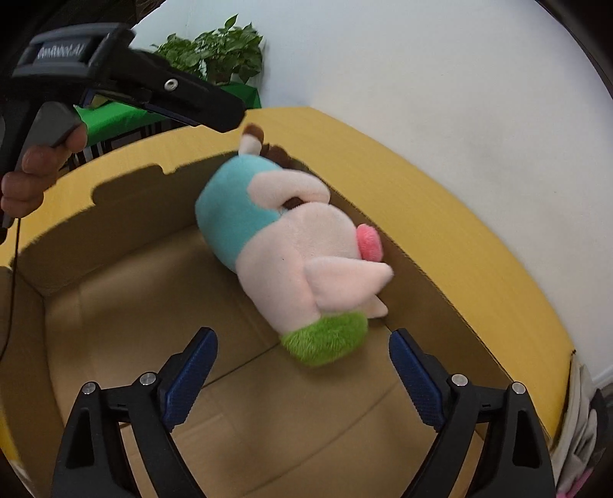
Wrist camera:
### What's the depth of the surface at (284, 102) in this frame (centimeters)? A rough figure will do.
69 cm

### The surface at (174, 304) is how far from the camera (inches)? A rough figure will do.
8 in

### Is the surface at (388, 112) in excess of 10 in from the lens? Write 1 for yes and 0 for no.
1

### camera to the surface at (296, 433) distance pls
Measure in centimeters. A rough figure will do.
15 cm

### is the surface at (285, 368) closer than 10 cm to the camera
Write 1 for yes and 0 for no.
0

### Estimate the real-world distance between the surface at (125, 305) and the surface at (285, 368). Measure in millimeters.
168 mm

